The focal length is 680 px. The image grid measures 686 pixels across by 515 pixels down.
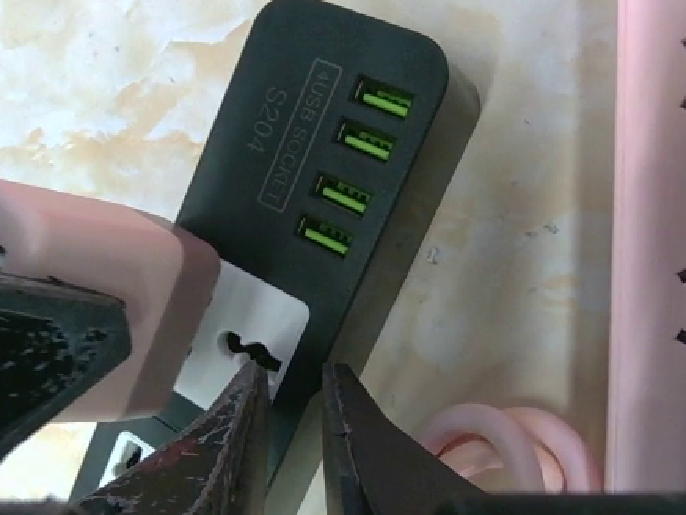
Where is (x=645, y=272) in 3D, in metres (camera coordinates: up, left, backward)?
(-0.003, -0.055, -0.126)

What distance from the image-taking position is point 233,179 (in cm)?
15.4

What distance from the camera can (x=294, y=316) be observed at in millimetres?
147

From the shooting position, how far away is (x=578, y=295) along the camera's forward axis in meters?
0.16

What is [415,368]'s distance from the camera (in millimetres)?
170

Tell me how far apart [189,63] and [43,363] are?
0.12m

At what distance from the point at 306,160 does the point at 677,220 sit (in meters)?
0.07

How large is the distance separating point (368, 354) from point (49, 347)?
0.266ft

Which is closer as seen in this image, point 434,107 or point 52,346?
point 52,346

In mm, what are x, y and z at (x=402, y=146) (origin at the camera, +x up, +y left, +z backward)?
(22, -12, -140)

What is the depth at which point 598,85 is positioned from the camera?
0.16 meters

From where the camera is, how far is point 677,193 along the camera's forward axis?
12.4cm

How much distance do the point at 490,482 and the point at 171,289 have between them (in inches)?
3.18

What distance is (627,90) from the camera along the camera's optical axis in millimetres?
129

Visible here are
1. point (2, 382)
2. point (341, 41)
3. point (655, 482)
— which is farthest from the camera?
point (341, 41)

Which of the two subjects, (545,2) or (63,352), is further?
(545,2)

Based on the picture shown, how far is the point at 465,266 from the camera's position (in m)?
0.17

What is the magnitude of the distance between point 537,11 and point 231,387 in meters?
0.11

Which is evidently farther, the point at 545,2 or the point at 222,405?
the point at 545,2

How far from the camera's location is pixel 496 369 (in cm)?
16.3

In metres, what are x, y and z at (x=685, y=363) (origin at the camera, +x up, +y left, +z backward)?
(-0.019, -0.061, -0.123)

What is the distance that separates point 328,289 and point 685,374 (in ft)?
0.23

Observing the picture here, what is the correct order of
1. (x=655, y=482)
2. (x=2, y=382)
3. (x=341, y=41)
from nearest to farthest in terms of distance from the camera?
(x=2, y=382)
(x=655, y=482)
(x=341, y=41)
